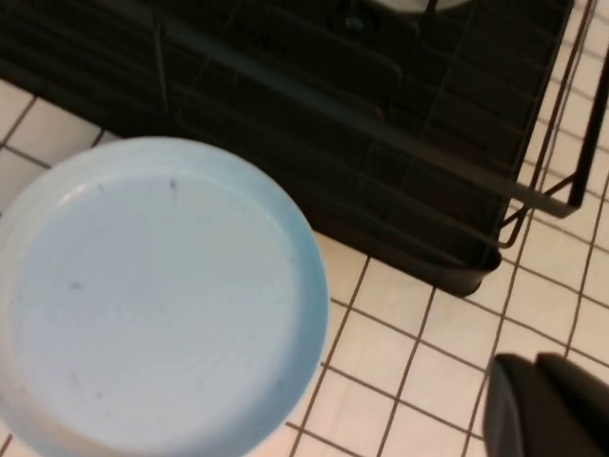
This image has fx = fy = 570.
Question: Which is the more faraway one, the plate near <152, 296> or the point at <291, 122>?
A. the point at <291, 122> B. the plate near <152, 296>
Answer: A.

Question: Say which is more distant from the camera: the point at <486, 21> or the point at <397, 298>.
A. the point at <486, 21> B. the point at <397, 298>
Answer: A.

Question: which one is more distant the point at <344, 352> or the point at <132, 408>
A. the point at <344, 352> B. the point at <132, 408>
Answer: A.

